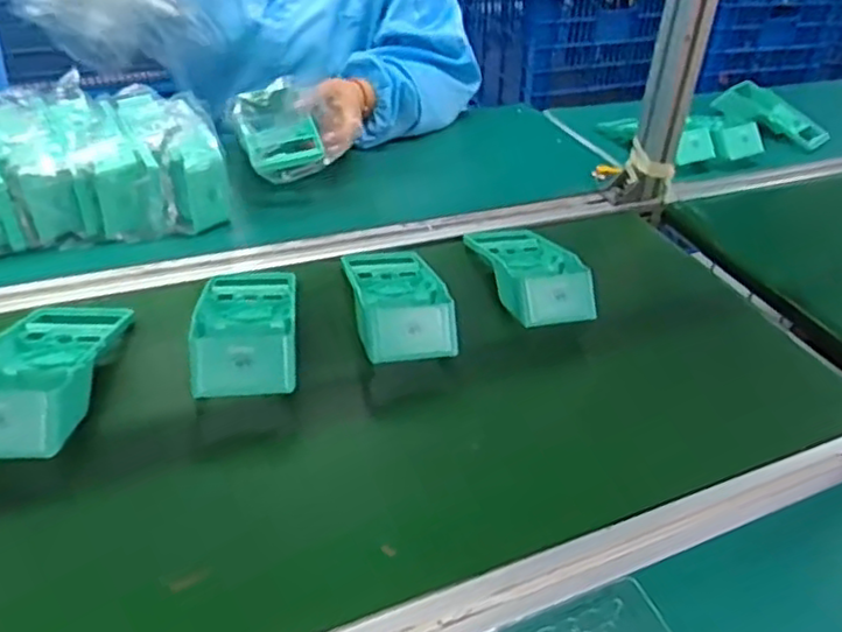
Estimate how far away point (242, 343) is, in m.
0.62
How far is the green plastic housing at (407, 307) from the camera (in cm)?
71.3
